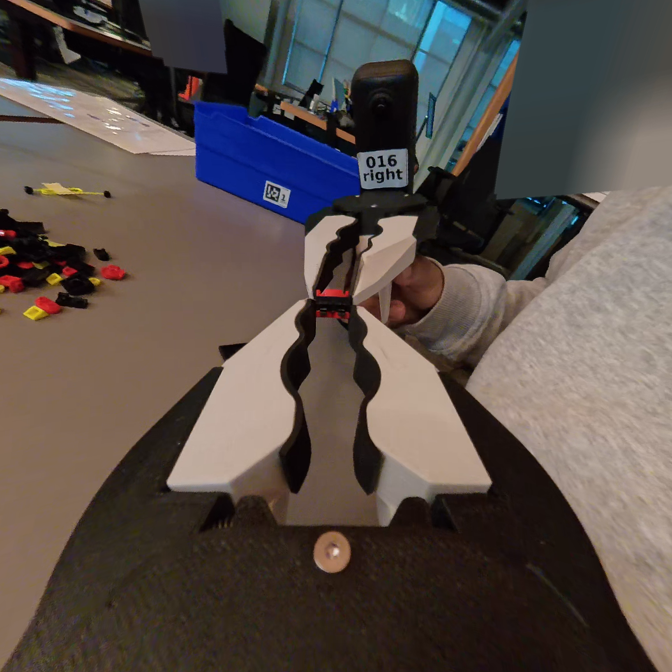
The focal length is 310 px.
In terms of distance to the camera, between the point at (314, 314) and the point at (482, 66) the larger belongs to the point at (482, 66).
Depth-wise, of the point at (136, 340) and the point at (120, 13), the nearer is the point at (136, 340).
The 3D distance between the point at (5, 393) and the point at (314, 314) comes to 16.9 centimetres.
